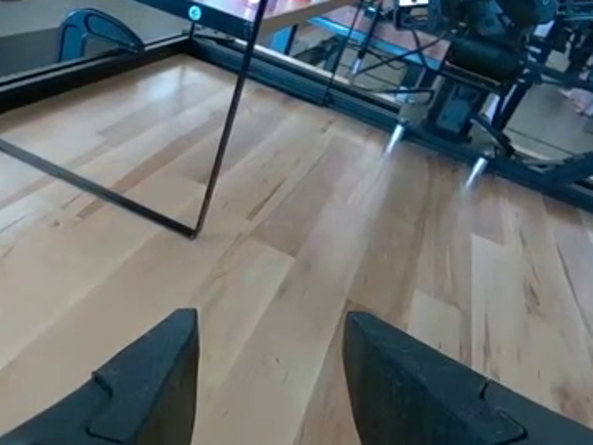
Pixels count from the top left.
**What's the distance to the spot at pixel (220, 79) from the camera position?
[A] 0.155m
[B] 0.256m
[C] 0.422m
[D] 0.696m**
D

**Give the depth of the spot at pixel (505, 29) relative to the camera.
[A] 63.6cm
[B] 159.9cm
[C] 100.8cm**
A

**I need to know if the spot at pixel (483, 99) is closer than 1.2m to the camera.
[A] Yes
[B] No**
A

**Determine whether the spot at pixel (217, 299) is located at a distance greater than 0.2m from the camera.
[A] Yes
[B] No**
A

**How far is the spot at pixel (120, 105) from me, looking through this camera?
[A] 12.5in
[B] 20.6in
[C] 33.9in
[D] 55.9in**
B

